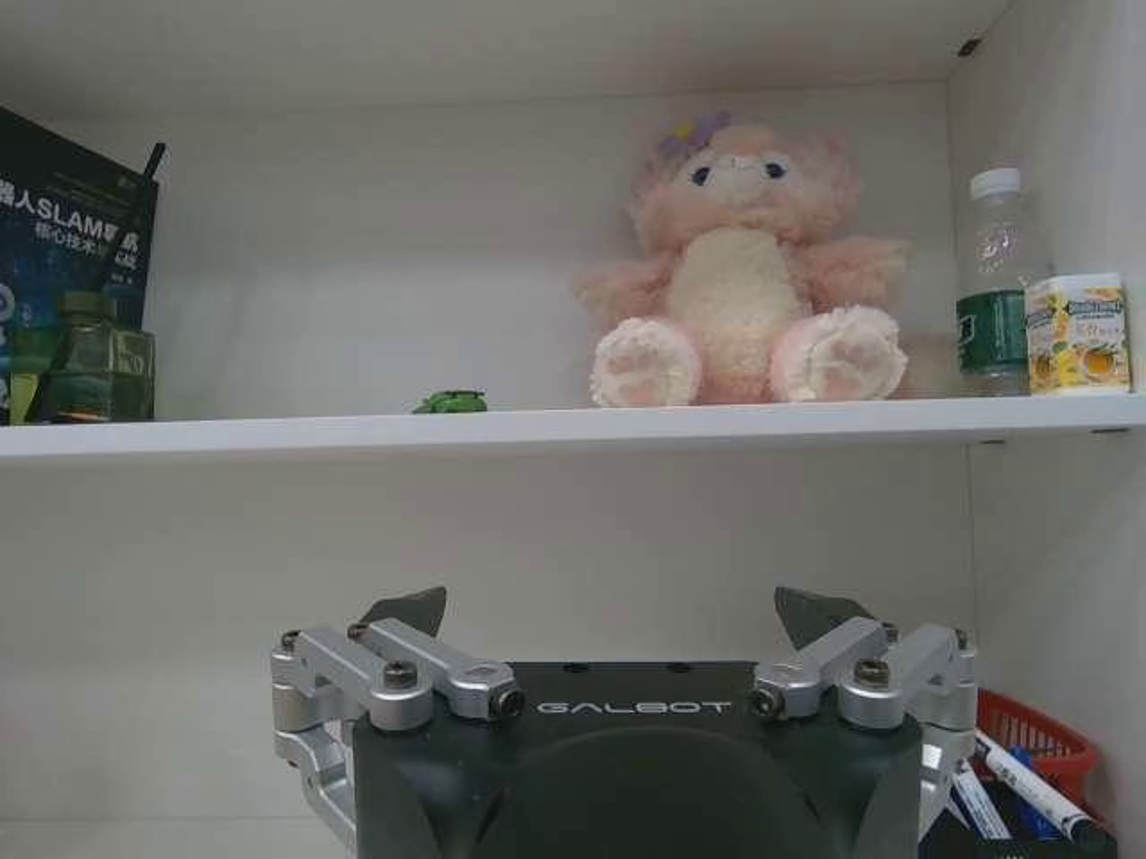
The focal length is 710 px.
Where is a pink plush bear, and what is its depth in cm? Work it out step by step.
Pixel: (742, 308)
Opposite edges: (623, 262), (905, 253)
Apparent size = √((905 − 623)² + (262 − 253)²) = 282 px
True size ≈ 21.0 cm
Distance = focal length × true size / apparent size = 710 × 21.0 / 282 = 52.9 cm
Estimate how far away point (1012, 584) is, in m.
0.572
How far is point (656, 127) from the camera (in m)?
0.663
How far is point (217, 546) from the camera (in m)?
0.664
